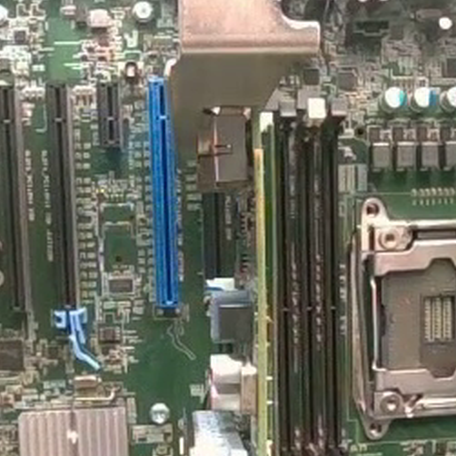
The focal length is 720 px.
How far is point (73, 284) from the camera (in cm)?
29.1
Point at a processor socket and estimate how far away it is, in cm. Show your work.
Pixel: (436, 286)
Opposite edges: (435, 223), (437, 415)
Span in pixels = sqrt((437 - 435)^2 + (415 - 223)^2) = 192 px
Actual span ≈ 8.2 cm
Depth = focal length * actual span / span in pixels = 720 * 8.2 / 192 = 30.7 cm
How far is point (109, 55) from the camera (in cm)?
28.7
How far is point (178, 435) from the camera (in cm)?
30.4
